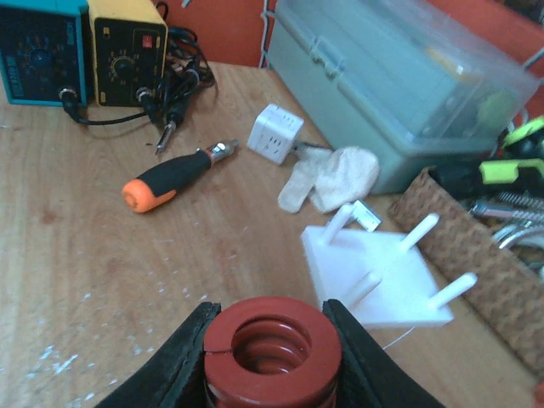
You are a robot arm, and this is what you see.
the wicker basket at (476, 246) distance from lens ... 15.2 in.
camera-nearest of the orange-handled screwdriver at (174, 175) and the white plug cube at (276, 133) ... The orange-handled screwdriver.
estimated 3D distance, the point at (41, 142) to the wicker basket at (476, 246) ... 20.1 in.
the soldering station at (85, 46) distance from the large red spring at (272, 350) ... 17.0 in.
deeper object, the point at (41, 142) vs the cloth at (331, 178) ... The cloth at (331, 178).
